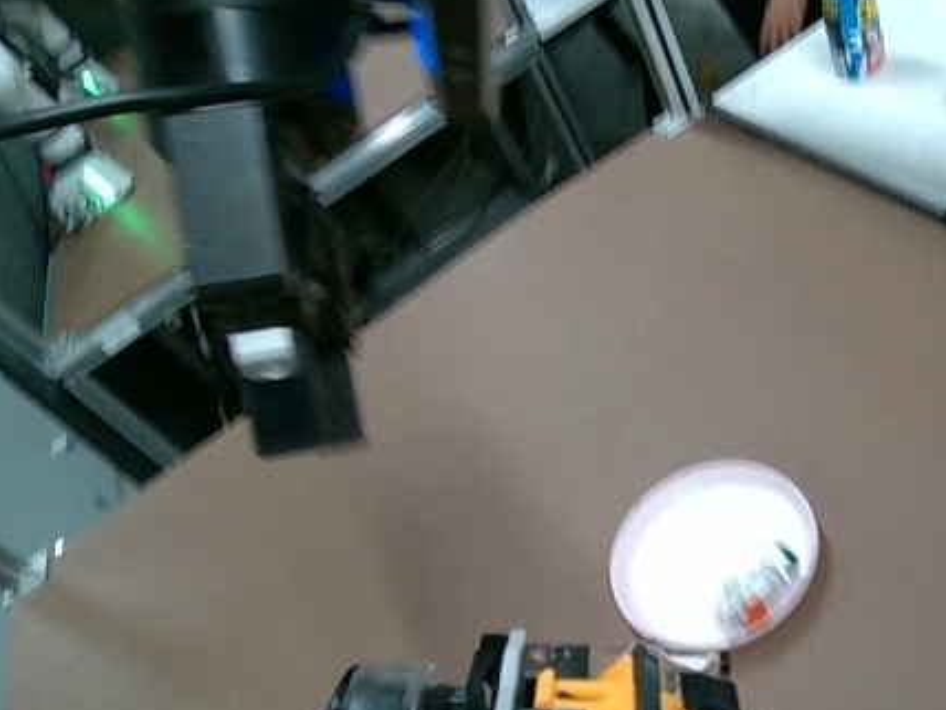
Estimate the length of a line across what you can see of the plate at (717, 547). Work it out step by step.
Actual size: about 18.3 cm
Edge pixels: (611, 556), (816, 556)
Apparent size = 816 - 611 = 205 px
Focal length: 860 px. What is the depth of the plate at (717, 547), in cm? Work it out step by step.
Distance = focal length * actual size / apparent size = 860 * 18.3 / 205 = 76.8 cm
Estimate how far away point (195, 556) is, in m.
1.07
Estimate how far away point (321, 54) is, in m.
0.34
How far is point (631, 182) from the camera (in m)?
1.21
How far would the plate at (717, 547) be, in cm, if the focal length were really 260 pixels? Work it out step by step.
Distance = focal length * actual size / apparent size = 260 * 18.3 / 205 = 23.2 cm
